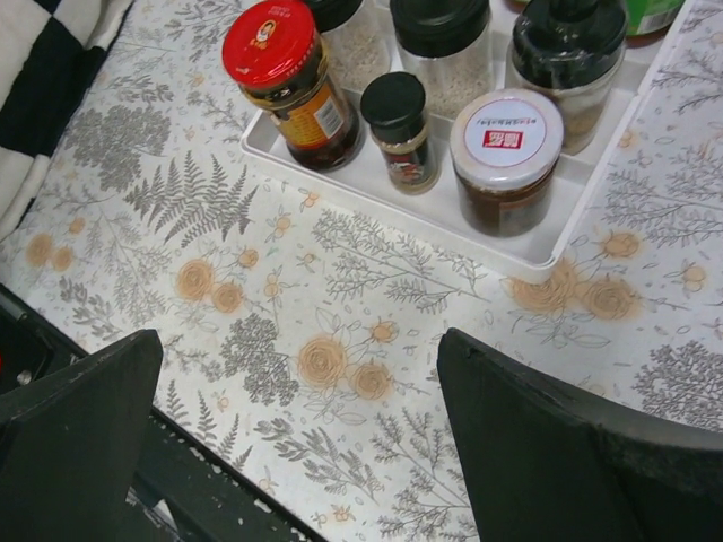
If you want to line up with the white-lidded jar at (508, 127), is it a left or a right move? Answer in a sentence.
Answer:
The white-lidded jar at (508, 127) lies to the gripper's right.
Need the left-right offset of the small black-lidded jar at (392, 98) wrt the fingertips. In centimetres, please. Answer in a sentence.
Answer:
I need to move sideways to line up with the small black-lidded jar at (392, 98), and the move is 6 cm right.
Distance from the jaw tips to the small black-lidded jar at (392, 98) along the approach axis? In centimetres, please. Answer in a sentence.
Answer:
The forward offset of the small black-lidded jar at (392, 98) from the gripper's fingertips along the approach axis is 20 cm.
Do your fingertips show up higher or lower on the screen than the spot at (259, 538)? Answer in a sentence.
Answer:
In the image, the fingertips appear higher than the spot at (259, 538).
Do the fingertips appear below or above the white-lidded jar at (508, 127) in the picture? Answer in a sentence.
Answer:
The fingertips appear below the white-lidded jar at (508, 127) in the picture.
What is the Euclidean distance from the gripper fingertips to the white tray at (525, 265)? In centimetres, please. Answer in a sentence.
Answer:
From the end effector fingertips to the white tray it is 22 cm.
